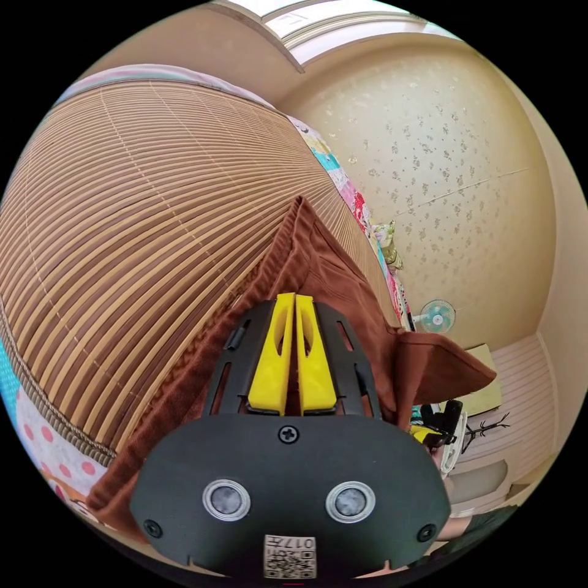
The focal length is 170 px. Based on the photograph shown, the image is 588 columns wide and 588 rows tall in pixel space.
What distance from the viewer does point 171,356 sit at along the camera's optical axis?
10.3cm

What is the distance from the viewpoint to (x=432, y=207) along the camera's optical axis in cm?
119.9

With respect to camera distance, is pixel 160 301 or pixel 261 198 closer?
pixel 160 301

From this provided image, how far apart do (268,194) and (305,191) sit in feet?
0.596

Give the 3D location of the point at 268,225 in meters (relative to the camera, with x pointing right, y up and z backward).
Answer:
(-0.040, 0.106, -0.233)

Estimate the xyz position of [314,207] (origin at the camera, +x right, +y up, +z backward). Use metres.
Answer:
(0.046, 0.233, -0.401)

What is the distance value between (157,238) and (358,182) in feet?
5.729

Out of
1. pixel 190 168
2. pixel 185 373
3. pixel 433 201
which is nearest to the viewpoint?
pixel 185 373

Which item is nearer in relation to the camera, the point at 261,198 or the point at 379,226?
the point at 261,198

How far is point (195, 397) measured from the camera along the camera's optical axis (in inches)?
4.09

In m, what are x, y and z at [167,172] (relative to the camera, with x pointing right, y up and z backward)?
(-0.134, 0.133, -0.119)

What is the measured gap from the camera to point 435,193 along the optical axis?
1099 mm

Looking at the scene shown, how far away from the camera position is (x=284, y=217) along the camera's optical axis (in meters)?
0.277

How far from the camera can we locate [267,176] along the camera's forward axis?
0.895 ft

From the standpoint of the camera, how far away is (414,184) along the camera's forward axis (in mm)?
1140

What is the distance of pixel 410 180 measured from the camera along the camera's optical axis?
44.85 inches

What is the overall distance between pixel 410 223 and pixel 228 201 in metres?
1.817

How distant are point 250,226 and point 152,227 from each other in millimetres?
118

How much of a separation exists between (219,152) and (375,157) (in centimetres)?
162.7

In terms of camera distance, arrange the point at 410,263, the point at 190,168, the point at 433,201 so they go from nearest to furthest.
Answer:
the point at 190,168 → the point at 433,201 → the point at 410,263

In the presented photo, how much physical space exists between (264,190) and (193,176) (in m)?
0.128

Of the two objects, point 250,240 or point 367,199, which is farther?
point 367,199

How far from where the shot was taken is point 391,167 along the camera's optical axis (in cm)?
113.4
